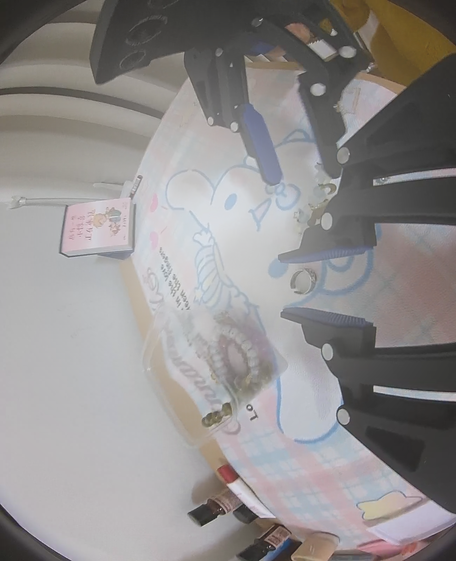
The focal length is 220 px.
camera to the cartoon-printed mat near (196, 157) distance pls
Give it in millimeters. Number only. 249
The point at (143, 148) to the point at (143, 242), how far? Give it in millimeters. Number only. 435
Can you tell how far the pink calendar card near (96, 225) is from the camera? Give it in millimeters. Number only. 340
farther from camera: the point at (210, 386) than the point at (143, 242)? no
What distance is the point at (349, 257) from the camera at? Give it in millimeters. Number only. 129
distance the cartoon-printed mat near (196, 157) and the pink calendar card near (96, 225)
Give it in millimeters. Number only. 239
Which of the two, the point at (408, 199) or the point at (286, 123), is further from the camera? point at (286, 123)
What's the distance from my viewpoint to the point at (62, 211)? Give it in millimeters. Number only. 506
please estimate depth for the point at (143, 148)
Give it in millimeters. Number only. 542
